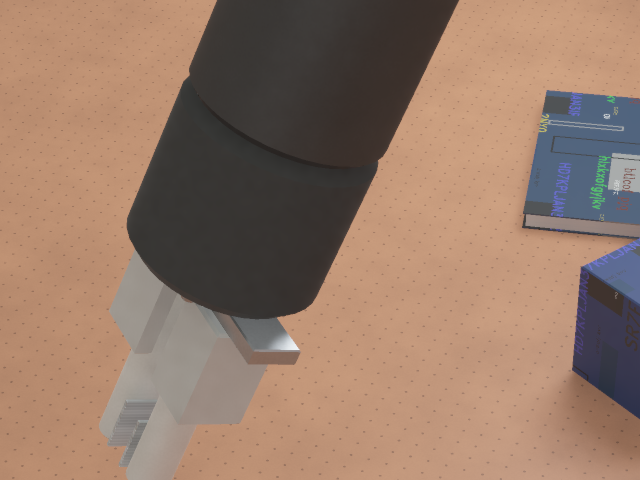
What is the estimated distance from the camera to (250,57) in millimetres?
546

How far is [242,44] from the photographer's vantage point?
0.547 m

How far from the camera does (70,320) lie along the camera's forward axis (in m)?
1.102

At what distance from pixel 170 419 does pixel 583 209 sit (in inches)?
23.47

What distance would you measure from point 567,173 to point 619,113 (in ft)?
0.279

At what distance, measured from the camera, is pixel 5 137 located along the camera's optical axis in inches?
50.01

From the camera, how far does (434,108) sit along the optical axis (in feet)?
4.251

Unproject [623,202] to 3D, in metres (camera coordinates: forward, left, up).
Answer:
(1.177, -0.190, 0.023)

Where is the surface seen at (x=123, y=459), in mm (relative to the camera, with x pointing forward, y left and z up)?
(638, 67, -75)

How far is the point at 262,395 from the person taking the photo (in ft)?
3.425

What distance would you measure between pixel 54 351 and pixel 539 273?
0.964 feet

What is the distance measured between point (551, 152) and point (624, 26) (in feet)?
0.675

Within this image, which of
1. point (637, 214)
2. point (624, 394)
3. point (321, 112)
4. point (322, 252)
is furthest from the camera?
point (637, 214)

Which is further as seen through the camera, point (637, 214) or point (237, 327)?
point (637, 214)

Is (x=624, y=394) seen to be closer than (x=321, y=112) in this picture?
No

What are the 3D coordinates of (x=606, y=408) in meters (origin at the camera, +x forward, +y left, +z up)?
(1.032, -0.157, -0.092)

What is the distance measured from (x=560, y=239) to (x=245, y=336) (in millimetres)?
609

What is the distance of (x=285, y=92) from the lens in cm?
54.5

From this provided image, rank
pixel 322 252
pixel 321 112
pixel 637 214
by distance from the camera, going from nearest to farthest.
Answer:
pixel 321 112
pixel 322 252
pixel 637 214

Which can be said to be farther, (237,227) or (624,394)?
(624,394)

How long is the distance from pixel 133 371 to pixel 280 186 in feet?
0.364

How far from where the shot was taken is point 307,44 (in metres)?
0.537

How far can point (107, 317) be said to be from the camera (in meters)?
1.104
